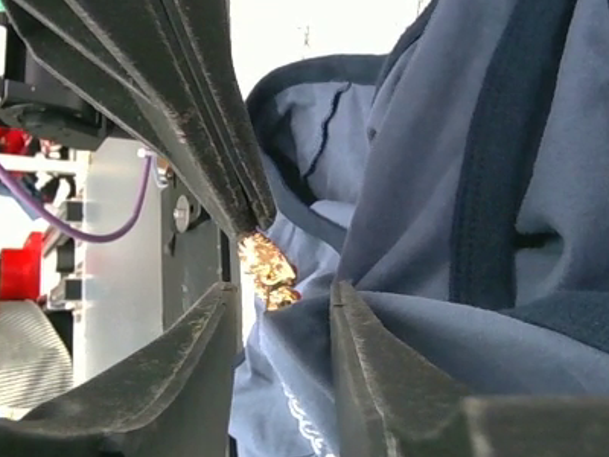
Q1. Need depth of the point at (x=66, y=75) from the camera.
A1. around 0.153 m

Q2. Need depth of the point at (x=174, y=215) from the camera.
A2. around 0.491 m

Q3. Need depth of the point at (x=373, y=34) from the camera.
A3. around 0.275 m

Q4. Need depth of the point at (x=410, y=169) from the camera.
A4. around 0.164 m

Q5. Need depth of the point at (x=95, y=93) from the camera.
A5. around 0.153 m

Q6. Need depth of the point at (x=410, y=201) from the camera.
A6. around 0.164 m

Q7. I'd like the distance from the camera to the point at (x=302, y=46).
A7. around 0.334 m

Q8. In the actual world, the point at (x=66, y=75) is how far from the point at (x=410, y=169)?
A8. around 0.094 m

